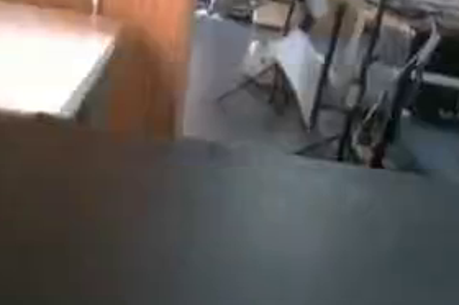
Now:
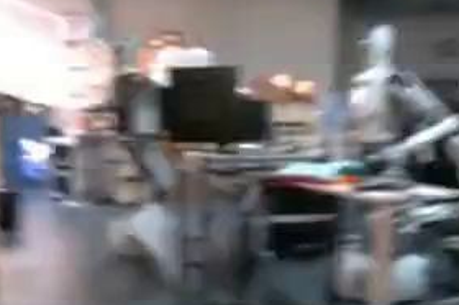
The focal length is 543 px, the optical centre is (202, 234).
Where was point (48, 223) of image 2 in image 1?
hidden
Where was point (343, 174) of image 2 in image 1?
out of view
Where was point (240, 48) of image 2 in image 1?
out of view
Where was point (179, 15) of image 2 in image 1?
out of view
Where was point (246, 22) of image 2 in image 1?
out of view
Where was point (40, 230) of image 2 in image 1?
hidden
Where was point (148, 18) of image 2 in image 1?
out of view
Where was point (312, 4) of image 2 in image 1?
out of view
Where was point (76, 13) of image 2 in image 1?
out of view
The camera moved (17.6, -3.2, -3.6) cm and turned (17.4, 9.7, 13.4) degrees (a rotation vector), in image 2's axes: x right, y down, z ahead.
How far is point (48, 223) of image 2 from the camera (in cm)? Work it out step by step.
Same point in image 1: hidden, so can't triangulate
Estimated depth ≈ 528.4 cm
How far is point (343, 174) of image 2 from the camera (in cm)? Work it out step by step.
Same point in image 1: out of view, so can't triangulate
Estimated depth ≈ 199.8 cm
